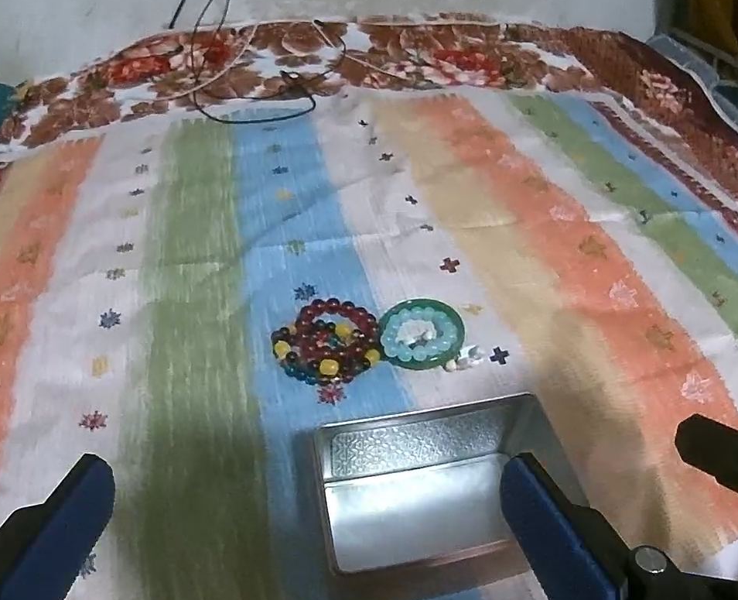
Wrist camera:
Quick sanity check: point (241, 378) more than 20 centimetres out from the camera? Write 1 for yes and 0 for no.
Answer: 1
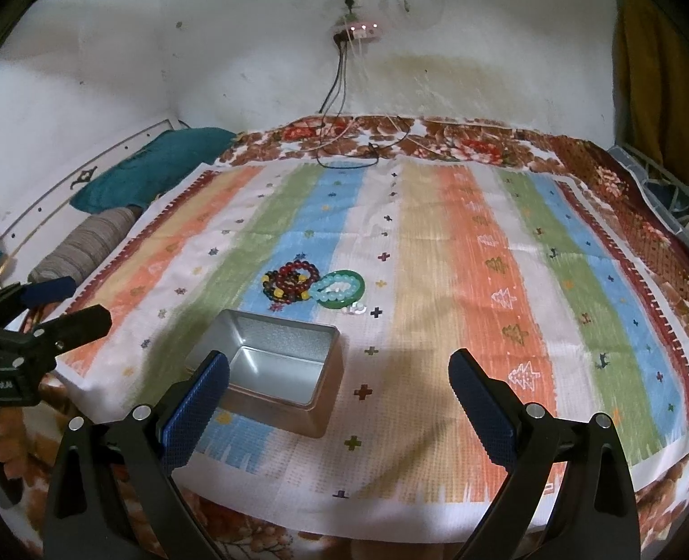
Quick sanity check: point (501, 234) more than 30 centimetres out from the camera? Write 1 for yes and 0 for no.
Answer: 1
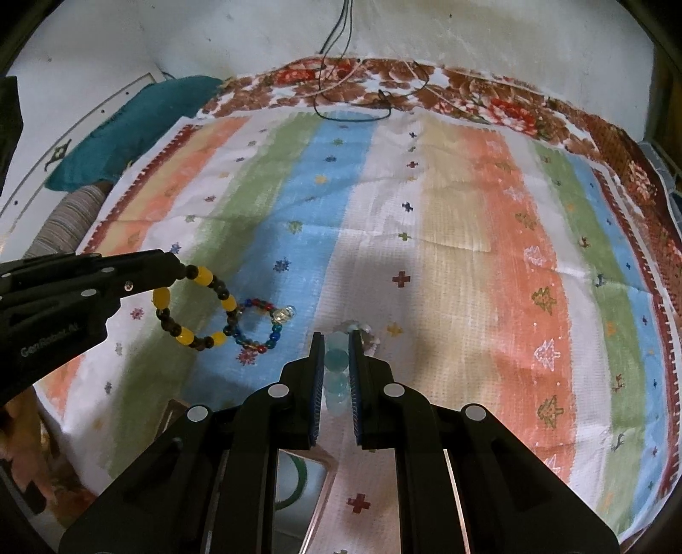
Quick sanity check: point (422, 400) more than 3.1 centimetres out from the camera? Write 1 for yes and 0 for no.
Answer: 1
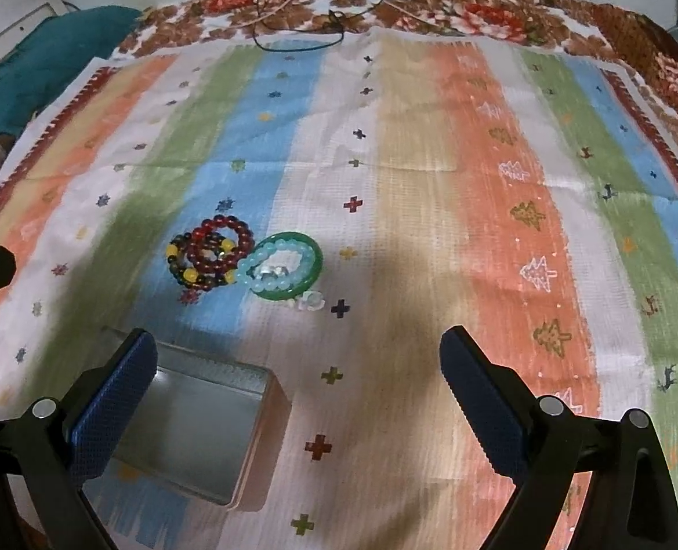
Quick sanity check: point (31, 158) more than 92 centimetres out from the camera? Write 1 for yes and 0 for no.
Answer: 0
